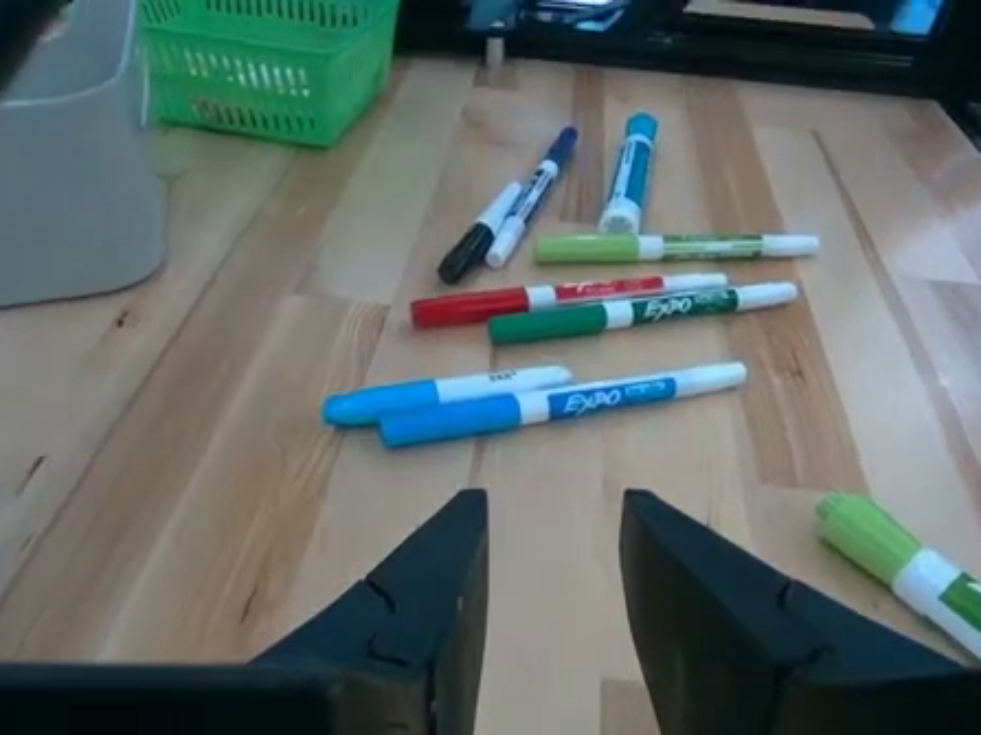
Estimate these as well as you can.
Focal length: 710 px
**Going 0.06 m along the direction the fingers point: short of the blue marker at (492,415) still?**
yes

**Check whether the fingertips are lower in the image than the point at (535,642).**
no

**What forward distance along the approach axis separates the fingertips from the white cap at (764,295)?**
around 20.7 cm

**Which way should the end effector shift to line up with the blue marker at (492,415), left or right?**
left

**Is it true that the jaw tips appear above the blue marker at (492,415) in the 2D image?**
no

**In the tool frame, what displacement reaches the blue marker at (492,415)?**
left 1.1 cm, down 3.2 cm and forward 13.1 cm

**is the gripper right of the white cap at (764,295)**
no

